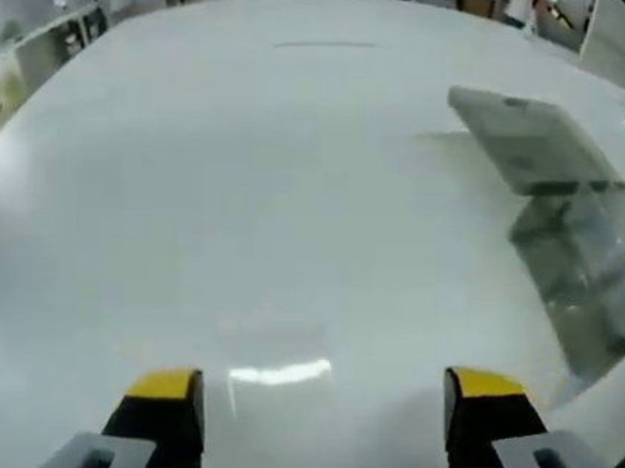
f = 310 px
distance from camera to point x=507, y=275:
0.169 m
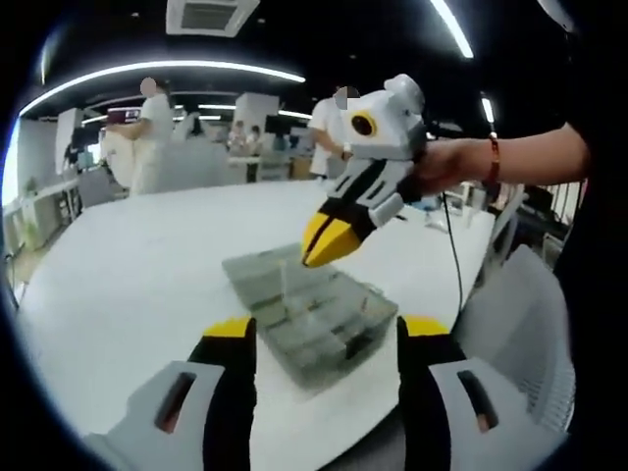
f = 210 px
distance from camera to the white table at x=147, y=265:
0.324 m
